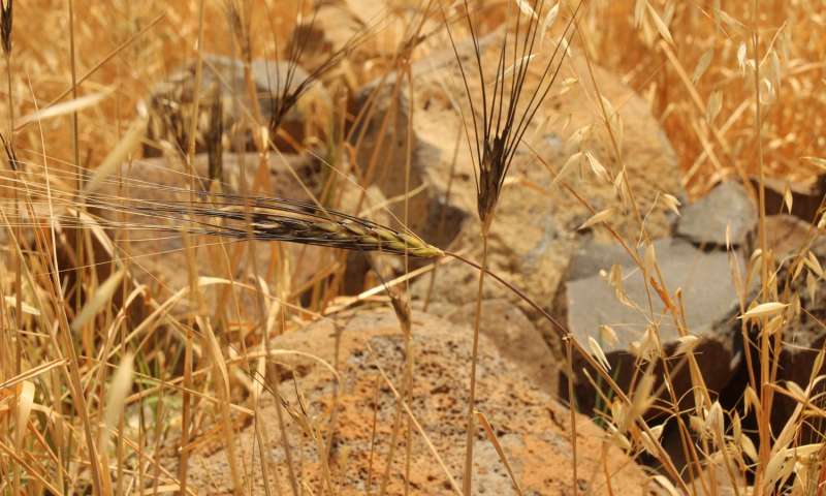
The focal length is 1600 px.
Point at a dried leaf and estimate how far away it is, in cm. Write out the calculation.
Location: (66, 107)
Opposite edges: (19, 123), (114, 91)
Span in pixels = sqrt((114 - 19)**2 + (123 - 91)**2) = 100 px
Real span ~ 5.0 cm
Depth = focal length * real span / span in pixels = 1600 * 5.0 / 100 = 80.0 cm
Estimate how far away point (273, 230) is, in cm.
105.2
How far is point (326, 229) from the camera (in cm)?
105.3
